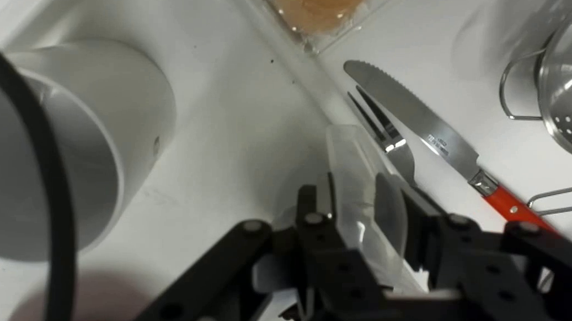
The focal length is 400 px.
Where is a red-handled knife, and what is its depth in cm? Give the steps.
Pixel: (444, 142)
Edges: (441, 156), (460, 135)
Apparent size = √((460 - 441)² + (156 - 135)²) = 28 px
Real size ≈ 1.7 cm
Distance = focal length × real size / apparent size = 400 × 1.7 / 28 = 24.3 cm
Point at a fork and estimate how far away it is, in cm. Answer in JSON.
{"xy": [400, 156], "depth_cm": 24.9}
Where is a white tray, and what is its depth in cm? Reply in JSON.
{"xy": [215, 122], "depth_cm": 24.4}
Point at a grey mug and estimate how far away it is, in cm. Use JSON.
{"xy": [118, 105], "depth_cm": 16.2}
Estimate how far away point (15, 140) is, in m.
0.208
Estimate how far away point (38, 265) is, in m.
0.161
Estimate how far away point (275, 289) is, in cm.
12.0
